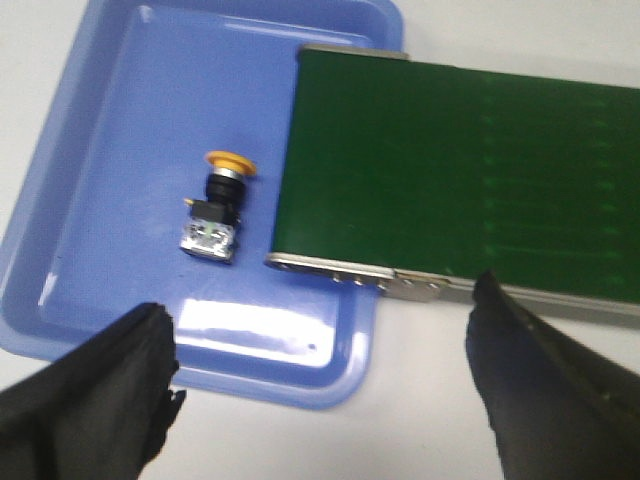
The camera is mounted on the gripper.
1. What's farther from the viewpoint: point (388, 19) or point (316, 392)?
Point (388, 19)
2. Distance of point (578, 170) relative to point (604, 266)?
6.3 cm
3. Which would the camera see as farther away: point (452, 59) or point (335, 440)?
Point (452, 59)
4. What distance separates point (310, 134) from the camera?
32.8 cm
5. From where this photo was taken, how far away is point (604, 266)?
29.9 cm
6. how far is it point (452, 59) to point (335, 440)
31.5 cm
